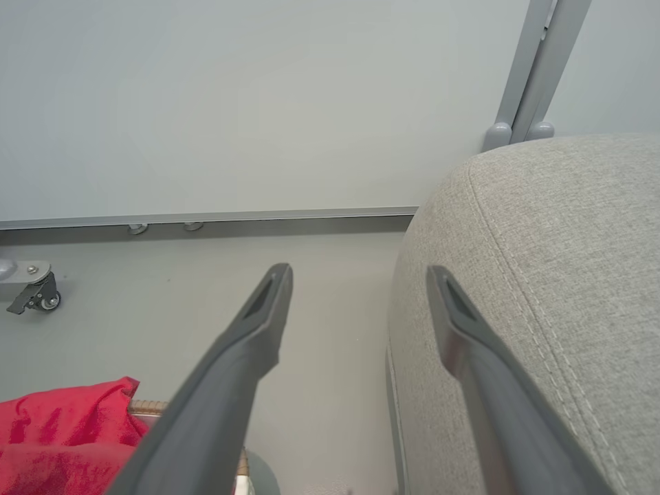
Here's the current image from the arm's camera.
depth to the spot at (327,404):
18 inches.
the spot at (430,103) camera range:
19 inches.
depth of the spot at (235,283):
24 inches.
